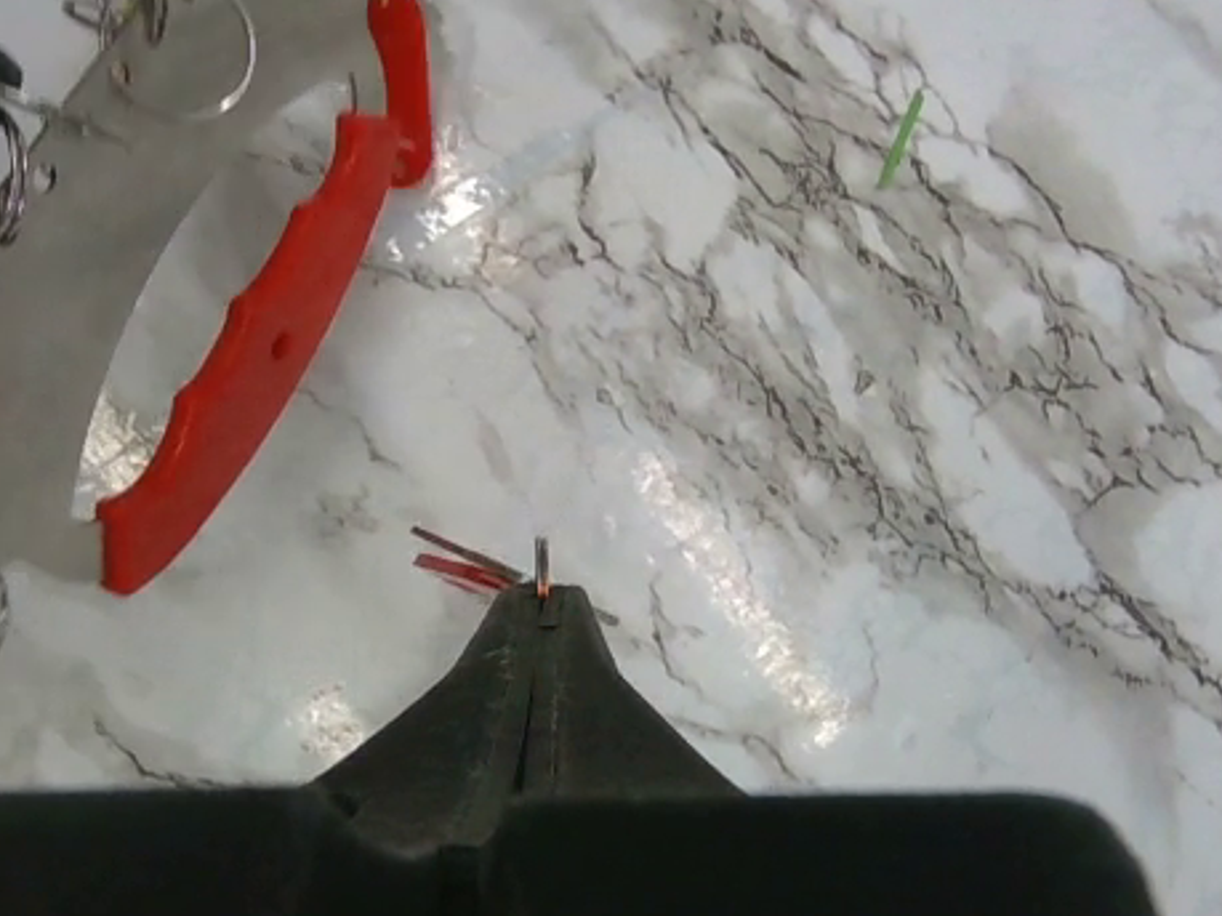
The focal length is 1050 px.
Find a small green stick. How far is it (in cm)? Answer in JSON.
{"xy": [909, 121], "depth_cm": 27.8}
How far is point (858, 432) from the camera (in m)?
0.28
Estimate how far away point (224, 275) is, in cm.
26.0
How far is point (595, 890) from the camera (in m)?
0.03
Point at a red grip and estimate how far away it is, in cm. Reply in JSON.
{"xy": [251, 371], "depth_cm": 20.9}
